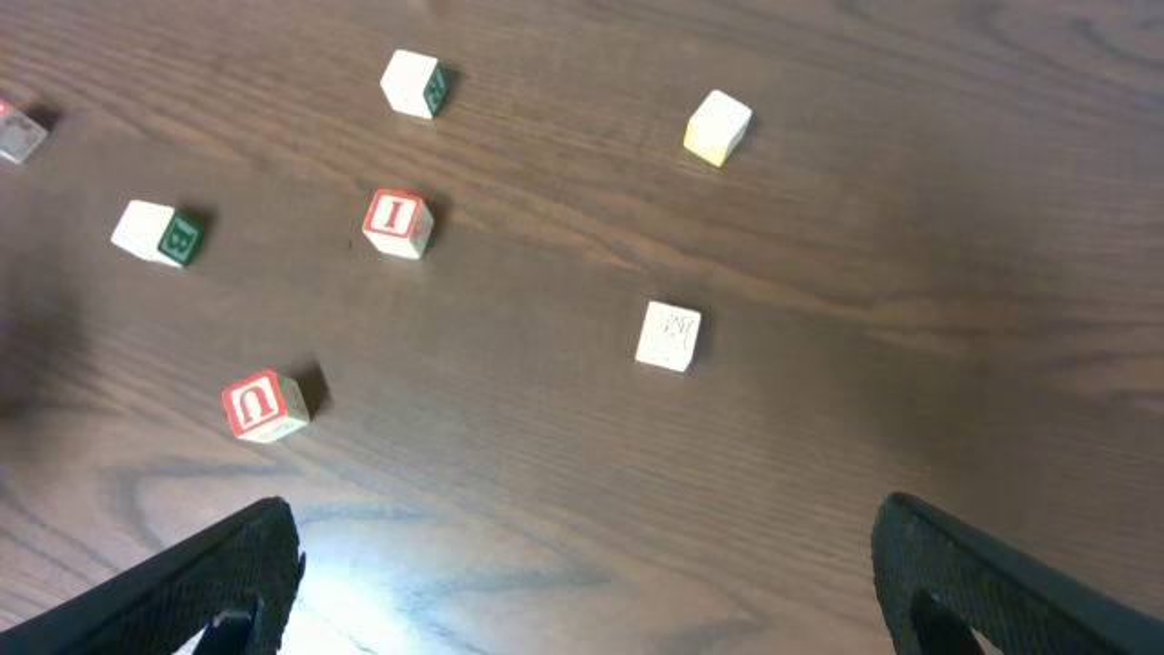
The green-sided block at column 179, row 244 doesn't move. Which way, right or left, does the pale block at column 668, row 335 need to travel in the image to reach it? left
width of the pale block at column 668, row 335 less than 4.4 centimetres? yes
